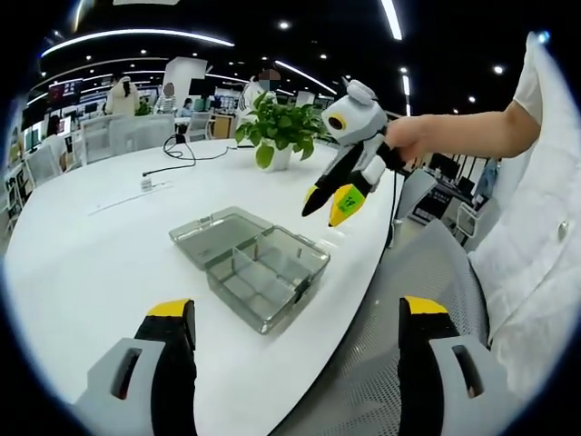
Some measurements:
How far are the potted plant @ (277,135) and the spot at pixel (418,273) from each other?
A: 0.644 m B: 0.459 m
A

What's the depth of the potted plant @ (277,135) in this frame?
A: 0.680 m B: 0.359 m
A

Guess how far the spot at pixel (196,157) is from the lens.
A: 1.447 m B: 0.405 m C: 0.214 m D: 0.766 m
D

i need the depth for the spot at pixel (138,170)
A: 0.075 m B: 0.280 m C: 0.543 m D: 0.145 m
C

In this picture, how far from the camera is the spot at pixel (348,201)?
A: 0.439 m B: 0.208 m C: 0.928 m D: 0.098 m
B

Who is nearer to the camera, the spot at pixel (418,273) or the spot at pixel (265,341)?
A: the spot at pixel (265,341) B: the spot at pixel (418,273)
A

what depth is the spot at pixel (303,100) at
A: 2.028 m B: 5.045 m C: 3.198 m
B

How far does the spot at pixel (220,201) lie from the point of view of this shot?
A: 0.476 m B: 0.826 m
A

